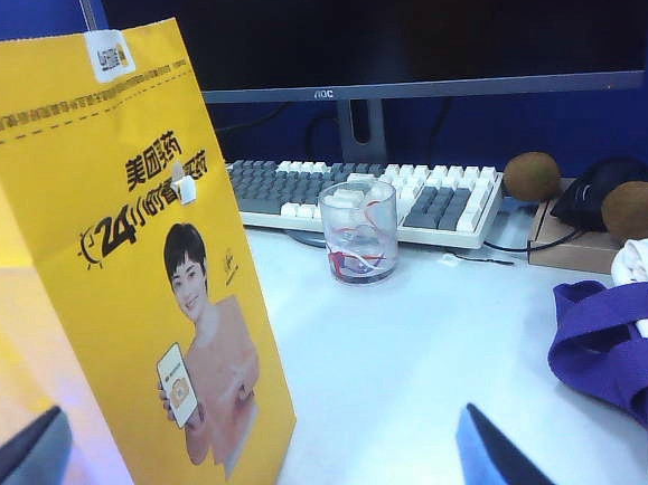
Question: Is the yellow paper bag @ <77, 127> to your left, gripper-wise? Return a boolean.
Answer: True

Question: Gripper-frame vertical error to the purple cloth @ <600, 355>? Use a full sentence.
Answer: In the gripper's frame, the vertical correction needed to align with the purple cloth @ <600, 355> is 7.3 inches down.

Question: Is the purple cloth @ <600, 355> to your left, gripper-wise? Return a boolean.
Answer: False

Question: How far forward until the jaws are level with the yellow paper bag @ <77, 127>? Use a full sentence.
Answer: The along-axis distance from the fingertips to the yellow paper bag @ <77, 127> works out to 4.1 inches.

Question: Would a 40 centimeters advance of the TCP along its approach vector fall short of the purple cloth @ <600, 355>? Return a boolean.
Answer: False

